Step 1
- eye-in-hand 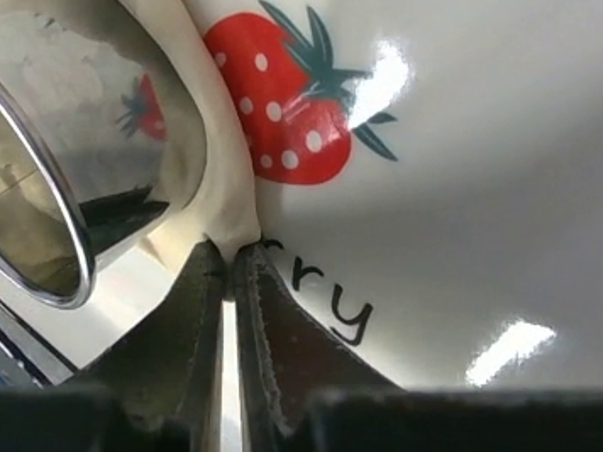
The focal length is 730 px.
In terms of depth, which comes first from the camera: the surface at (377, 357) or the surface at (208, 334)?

surface at (208, 334)

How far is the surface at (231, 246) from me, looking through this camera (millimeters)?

139

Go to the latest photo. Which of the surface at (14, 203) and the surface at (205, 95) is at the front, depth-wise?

surface at (205, 95)

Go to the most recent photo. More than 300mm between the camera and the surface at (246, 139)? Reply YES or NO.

NO.

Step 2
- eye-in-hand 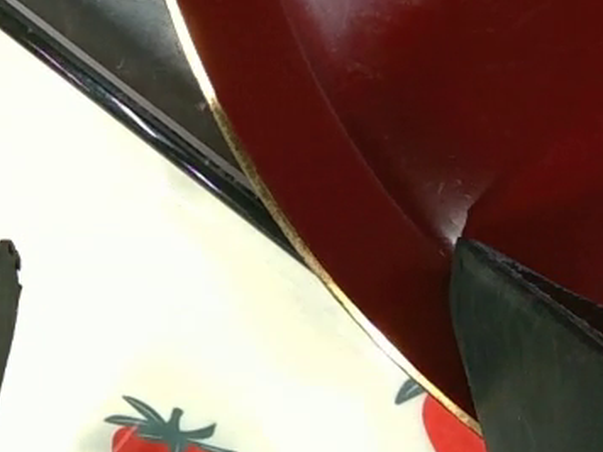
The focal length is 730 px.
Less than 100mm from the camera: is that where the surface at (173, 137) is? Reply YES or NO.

NO.

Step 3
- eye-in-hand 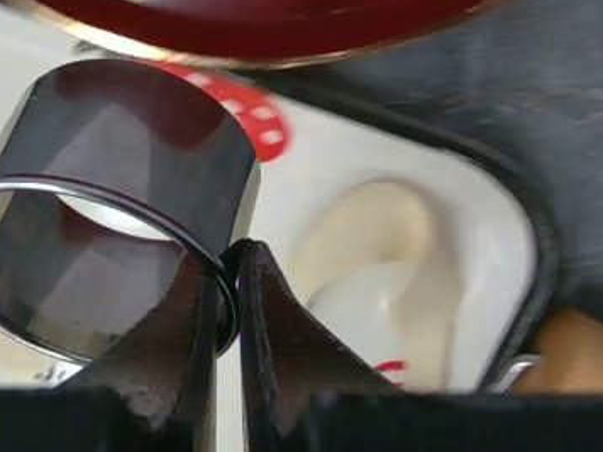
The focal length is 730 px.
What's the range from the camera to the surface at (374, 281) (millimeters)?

271

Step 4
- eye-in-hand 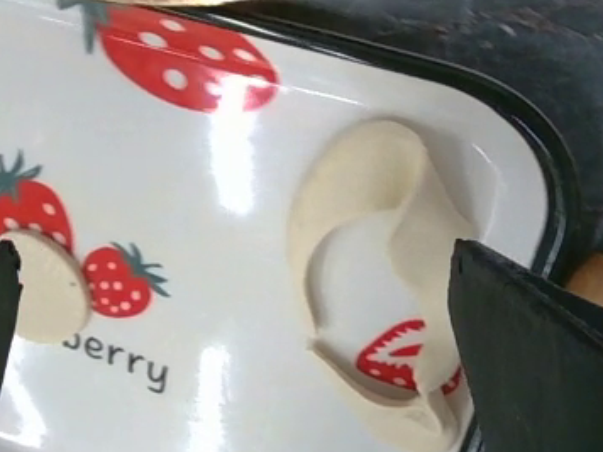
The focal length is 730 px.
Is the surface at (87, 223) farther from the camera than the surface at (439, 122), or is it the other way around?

surface at (87, 223)

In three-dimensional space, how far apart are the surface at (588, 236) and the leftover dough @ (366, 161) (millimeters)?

71

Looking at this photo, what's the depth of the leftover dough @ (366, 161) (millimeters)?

233

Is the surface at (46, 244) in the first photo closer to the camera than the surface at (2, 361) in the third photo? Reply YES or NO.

YES.

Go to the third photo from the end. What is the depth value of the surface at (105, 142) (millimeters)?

179

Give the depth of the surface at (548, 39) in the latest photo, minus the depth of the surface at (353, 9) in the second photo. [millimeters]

66

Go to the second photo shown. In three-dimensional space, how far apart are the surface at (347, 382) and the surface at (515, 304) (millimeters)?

76

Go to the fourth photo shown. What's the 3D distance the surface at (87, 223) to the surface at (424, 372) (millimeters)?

140

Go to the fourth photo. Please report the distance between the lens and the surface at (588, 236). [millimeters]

232

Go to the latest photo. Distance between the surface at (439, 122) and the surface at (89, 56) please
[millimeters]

125

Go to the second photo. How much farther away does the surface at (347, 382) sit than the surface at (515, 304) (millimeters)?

68

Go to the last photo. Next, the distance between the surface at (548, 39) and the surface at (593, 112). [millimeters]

25

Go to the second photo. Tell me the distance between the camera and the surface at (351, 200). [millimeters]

150

